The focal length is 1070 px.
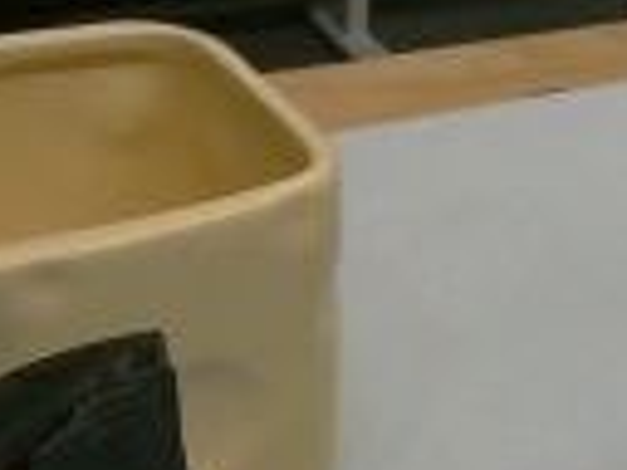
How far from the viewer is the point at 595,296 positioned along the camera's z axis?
369 mm

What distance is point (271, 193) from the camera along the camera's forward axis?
8.21 inches

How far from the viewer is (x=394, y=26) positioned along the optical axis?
205.2cm

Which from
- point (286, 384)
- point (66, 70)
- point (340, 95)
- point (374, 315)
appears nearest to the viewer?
point (286, 384)

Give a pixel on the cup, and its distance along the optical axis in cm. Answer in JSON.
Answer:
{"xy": [85, 271], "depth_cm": 19.5}

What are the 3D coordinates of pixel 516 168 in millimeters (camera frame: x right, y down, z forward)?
(84, -28, 442)

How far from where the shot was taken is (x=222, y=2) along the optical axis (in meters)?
2.084

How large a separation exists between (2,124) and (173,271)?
8.0cm

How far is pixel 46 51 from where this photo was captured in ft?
0.853

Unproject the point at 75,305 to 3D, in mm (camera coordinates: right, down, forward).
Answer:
(-39, 13, 198)

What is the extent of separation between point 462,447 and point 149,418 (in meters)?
0.231

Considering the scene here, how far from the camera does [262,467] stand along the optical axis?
0.792 ft

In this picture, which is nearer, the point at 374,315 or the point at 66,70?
the point at 66,70

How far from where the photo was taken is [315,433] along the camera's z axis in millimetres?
247

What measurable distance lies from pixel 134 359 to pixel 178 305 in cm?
11.9

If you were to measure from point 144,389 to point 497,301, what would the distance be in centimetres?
28.9

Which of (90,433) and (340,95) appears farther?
(340,95)

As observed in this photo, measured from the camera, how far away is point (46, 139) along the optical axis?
0.887 feet
